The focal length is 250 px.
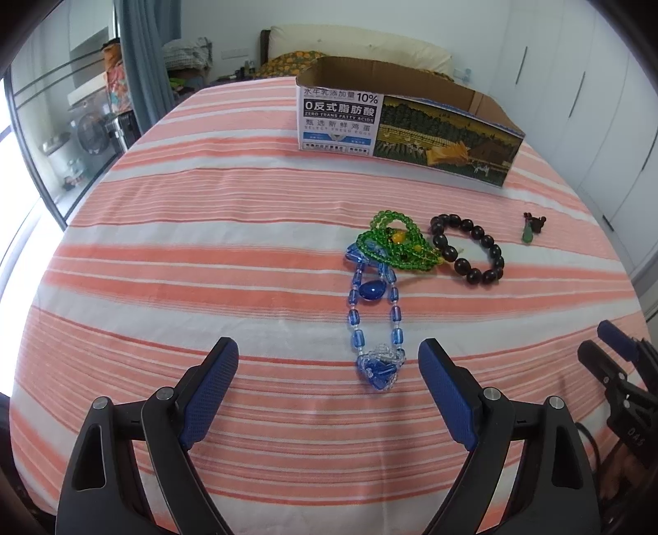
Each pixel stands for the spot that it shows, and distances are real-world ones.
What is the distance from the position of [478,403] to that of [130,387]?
0.180m

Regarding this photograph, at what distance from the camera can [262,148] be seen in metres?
0.271

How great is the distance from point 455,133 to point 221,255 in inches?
10.64

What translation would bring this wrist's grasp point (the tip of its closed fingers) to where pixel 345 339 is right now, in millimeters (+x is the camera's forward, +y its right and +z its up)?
(15, 11, -5)

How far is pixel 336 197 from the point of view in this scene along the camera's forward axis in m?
0.222

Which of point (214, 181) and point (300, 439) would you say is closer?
point (300, 439)

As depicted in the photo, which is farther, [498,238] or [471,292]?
[498,238]

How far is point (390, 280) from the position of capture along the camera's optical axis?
168mm

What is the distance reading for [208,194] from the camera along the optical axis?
8.56 inches

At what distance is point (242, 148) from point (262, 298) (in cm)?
21.1

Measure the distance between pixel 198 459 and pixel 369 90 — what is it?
0.511 m

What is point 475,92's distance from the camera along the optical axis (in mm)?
311

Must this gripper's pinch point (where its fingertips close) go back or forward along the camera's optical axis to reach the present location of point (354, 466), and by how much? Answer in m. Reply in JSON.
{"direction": "back", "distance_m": 0.029}

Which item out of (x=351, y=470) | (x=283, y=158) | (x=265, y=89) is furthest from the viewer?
(x=265, y=89)

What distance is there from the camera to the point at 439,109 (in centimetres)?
20.8

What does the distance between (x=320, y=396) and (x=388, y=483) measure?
63 millimetres

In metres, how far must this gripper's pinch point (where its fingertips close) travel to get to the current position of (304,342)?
0.018

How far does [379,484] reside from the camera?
0.311 ft

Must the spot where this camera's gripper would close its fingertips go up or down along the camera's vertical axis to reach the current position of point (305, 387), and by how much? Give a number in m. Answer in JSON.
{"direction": "down", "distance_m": 0.027}

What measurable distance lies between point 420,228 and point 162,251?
0.217 m

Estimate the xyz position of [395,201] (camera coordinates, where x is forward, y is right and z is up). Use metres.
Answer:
(0.226, 0.064, 0.066)

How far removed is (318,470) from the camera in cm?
9.9

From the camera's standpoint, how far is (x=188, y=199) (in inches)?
8.35

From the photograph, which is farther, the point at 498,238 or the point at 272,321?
the point at 498,238

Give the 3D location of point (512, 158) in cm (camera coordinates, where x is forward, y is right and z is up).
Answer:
(23.3, 23.5, 14.4)

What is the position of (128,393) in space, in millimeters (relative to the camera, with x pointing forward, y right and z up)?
(108, -123, -75)

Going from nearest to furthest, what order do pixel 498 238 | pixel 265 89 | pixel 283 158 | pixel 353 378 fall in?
pixel 353 378, pixel 498 238, pixel 283 158, pixel 265 89
